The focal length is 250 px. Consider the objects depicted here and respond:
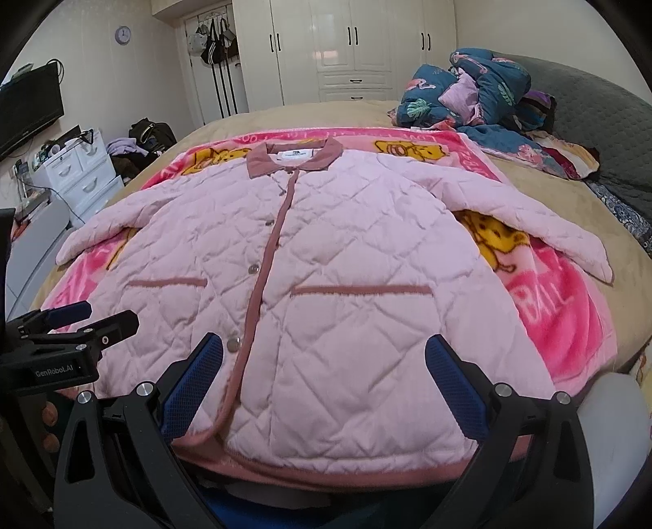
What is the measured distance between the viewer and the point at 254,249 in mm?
318

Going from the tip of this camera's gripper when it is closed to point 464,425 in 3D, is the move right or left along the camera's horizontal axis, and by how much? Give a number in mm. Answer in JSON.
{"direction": "right", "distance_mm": 48}

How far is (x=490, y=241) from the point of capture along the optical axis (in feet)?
1.062

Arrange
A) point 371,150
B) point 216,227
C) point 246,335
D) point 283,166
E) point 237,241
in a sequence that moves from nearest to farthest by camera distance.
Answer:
point 246,335, point 237,241, point 216,227, point 283,166, point 371,150

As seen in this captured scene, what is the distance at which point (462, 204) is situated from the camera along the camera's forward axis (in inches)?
13.78

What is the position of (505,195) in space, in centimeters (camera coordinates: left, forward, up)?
(-32.2, 34.6, 12.7)

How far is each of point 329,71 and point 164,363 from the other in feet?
9.435

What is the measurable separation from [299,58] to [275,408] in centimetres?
291.9

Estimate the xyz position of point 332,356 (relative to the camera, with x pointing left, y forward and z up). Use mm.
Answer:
(-7, 197, -73)

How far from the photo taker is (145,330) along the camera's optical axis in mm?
222

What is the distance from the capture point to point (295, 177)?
489 millimetres

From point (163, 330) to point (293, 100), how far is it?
2.822 meters

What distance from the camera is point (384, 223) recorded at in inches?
13.18

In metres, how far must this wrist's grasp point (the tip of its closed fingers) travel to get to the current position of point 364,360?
0.080

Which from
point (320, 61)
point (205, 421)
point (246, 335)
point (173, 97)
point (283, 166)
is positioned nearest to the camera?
point (205, 421)

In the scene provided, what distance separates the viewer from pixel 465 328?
0.192m

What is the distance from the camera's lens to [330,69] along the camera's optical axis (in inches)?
80.55

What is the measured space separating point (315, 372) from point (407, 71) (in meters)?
3.038

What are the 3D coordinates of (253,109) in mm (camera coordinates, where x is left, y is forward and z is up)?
(795, 2333, 1785)

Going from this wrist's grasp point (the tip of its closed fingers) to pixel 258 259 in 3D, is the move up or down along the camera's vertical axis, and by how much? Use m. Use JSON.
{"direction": "up", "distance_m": 0.046}

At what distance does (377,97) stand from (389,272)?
9.232 ft

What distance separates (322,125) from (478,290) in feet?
3.284

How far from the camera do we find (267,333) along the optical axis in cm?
22.6

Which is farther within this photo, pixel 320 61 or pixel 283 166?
pixel 320 61

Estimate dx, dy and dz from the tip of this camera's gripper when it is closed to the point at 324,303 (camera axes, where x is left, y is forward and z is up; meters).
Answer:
(0.000, 0.113, 0.002)

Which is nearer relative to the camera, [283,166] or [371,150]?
[283,166]

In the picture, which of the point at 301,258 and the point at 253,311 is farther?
the point at 301,258
